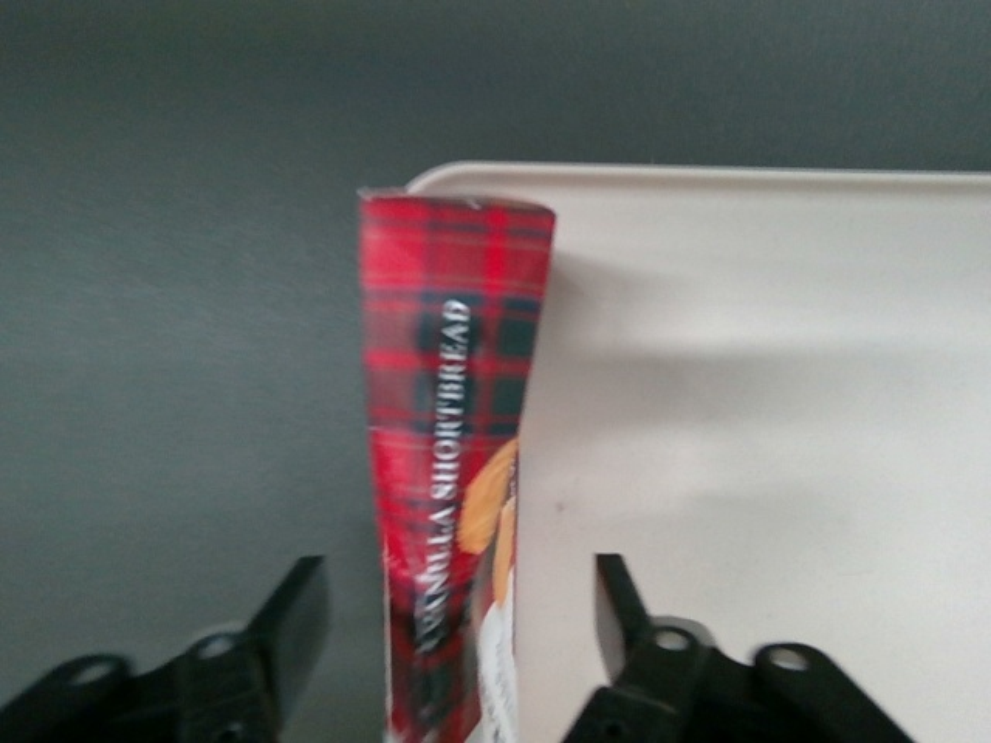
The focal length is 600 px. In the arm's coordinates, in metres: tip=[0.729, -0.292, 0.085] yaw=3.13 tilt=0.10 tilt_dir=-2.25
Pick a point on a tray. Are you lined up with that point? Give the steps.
Tray: pixel (759, 406)
Spot straight below the gripper: (455, 571)
Error right in the picture ≈ 0.122 m
Error up in the picture ≈ 0.033 m
Picture right, in the arm's axes = (cos(yaw), sin(yaw)) = (cos(3.13), sin(3.13)) = (-1.000, 0.012)
Picture up, in the arm's axes = (-sin(yaw), cos(yaw)) = (-0.012, -1.000)
Move = error right · picture right + error up · picture up = 0.122 · (-1.000, 0.012) + 0.033 · (-0.012, -1.000) = (-0.122, -0.032) m
New position = tip + move = (0.729, -0.292) + (-0.122, -0.032) = (0.607, -0.324) m
Distance to move = √((-0.122)² + (-0.032)²) = 0.126 m
Lined up (within 0.02 m)? 0.126 ≥ 0.02, so no
